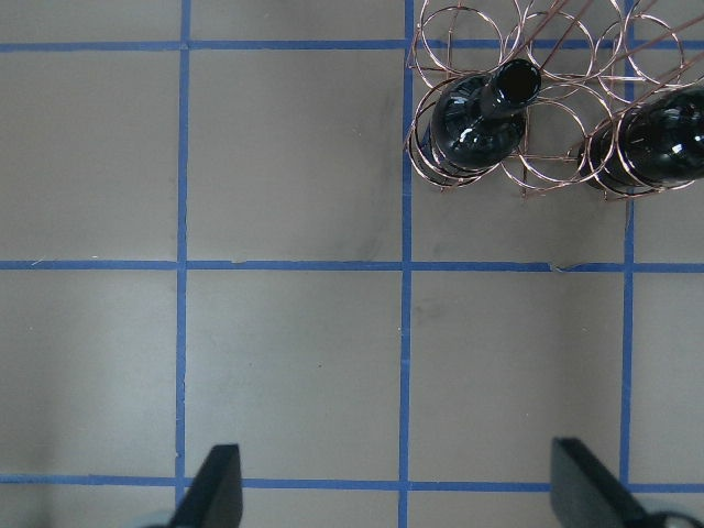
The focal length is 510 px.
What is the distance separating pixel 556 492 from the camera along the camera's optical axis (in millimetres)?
143

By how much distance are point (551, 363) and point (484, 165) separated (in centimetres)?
26.6

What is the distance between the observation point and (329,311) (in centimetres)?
55.1

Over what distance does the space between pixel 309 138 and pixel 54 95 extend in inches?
11.17

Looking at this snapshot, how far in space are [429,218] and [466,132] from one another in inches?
7.28

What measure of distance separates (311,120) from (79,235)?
283 mm

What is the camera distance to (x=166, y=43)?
550mm

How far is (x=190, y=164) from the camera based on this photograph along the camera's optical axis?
0.551 metres

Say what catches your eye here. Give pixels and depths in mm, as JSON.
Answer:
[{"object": "basket", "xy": [539, 132], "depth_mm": 542}]

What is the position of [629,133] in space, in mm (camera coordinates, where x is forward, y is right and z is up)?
(425, 227, 107)

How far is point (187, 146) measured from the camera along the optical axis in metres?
0.551

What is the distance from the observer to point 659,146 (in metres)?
0.392

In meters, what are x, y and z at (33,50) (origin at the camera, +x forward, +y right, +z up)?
(0.552, -0.356, 0.231)

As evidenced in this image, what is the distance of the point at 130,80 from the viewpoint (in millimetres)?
551

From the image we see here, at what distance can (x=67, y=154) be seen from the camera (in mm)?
553
